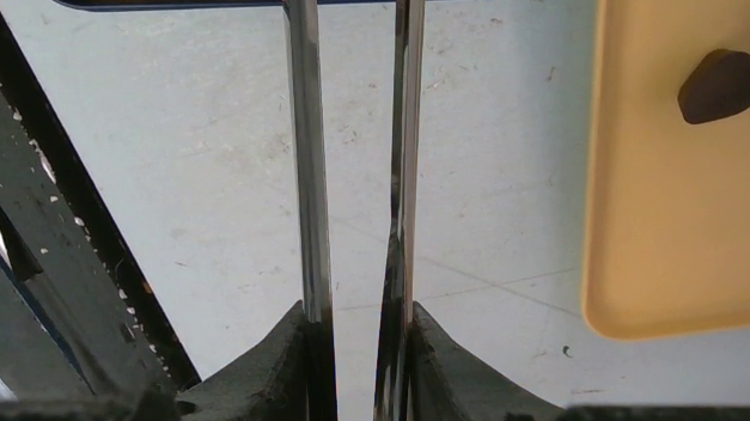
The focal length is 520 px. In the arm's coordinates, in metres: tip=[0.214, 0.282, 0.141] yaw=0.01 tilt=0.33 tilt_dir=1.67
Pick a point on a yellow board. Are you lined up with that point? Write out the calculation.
Yellow board: pixel (723, 250)
Going straight down, the gripper lands at: (366, 141)
Error right in the image ≈ 0.205 m
Error up in the image ≈ -0.066 m
Image right, in the arm's axes = (cos(yaw), sin(yaw)) = (cos(0.01), sin(0.01)) = (1.000, 0.010)
Image up, in the arm's axes = (-sin(yaw), cos(yaw)) = (-0.010, 1.000)
Move = error right × image right + error up × image up = 0.205 × (1.000, 0.010) + (-0.066) × (-0.010, 1.000) = (0.206, -0.064) m
New position = tip + move = (0.214, 0.282) + (0.206, -0.064) = (0.420, 0.218) m
Distance to move = √(0.206² + (-0.064)²) = 0.216 m
Lined up (within 0.02 m)? 0.216 ≥ 0.02, so no
